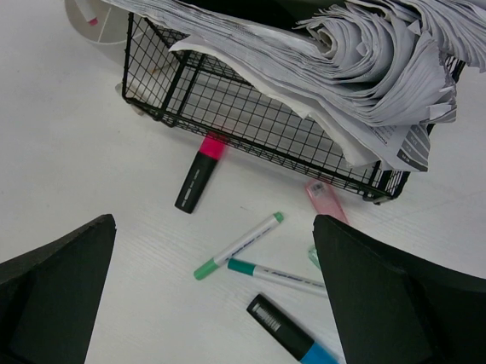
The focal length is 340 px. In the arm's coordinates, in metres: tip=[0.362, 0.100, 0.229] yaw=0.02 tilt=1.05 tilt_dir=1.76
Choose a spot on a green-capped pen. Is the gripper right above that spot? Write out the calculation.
Green-capped pen: at (239, 246)
Spot straight below the gripper: (274, 229)
Error right in the image: about -0.040 m
Error up in the image: about -0.019 m
Image right, in the arm's axes = (cos(yaw), sin(yaw)) = (cos(0.02), sin(0.02)) = (1.000, 0.020)
Image up, in the arm's axes = (-sin(yaw), cos(yaw)) = (-0.020, 1.000)
Move = error right * image right + error up * image up = -0.040 * (1.000, 0.020) + (-0.019) * (-0.020, 1.000) = (-0.040, -0.020) m
New position = tip + move = (0.362, 0.100) + (-0.040, -0.020) = (0.322, 0.080) m
Length of the move = sqrt((-0.040)^2 + (-0.020)^2) = 0.045 m
Lined up (within 0.02 m)? 0.045 >= 0.02, so no
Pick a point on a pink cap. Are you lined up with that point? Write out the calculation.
Pink cap: at (211, 147)
Spot straight below the gripper: (274, 229)
Error right in the image: about -0.069 m
Error up in the image: about 0.095 m
Image right, in the arm's axes = (cos(yaw), sin(yaw)) = (cos(0.02), sin(0.02)) = (1.000, 0.020)
Image up, in the arm's axes = (-sin(yaw), cos(yaw)) = (-0.020, 1.000)
Move = error right * image right + error up * image up = -0.069 * (1.000, 0.020) + 0.095 * (-0.020, 1.000) = (-0.071, 0.094) m
New position = tip + move = (0.362, 0.100) + (-0.071, 0.094) = (0.291, 0.194) m
Length of the move = sqrt((-0.071)^2 + 0.094^2) = 0.118 m
Lined up (within 0.02 m)? 0.118 >= 0.02, so no
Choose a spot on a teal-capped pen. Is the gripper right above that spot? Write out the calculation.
Teal-capped pen: at (277, 277)
Spot straight below the gripper: (274, 229)
Error right in the image: about 0.001 m
Error up in the image: about -0.052 m
Image right, in the arm's axes = (cos(yaw), sin(yaw)) = (cos(0.02), sin(0.02)) = (1.000, 0.020)
Image up, in the arm's axes = (-sin(yaw), cos(yaw)) = (-0.020, 1.000)
Move = error right * image right + error up * image up = 0.001 * (1.000, 0.020) + (-0.052) * (-0.020, 1.000) = (0.002, -0.052) m
New position = tip + move = (0.362, 0.100) + (0.002, -0.052) = (0.364, 0.048) m
Length of the move = sqrt(0.002^2 + (-0.052)^2) = 0.052 m
Lined up (within 0.02 m)? 0.052 >= 0.02, so no
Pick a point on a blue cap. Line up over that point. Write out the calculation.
Blue cap: at (319, 359)
Spot straight below the gripper: (274, 229)
Error right in the image: about 0.040 m
Error up in the image: about -0.130 m
Image right, in the arm's axes = (cos(yaw), sin(yaw)) = (cos(0.02), sin(0.02)) = (1.000, 0.020)
Image up, in the arm's axes = (-sin(yaw), cos(yaw)) = (-0.020, 1.000)
Move = error right * image right + error up * image up = 0.040 * (1.000, 0.020) + (-0.130) * (-0.020, 1.000) = (0.043, -0.129) m
New position = tip + move = (0.362, 0.100) + (0.043, -0.129) = (0.405, -0.029) m
Length of the move = sqrt(0.043^2 + (-0.129)^2) = 0.136 m
Already lined up (within 0.02 m)? 0.136 >= 0.02, so no
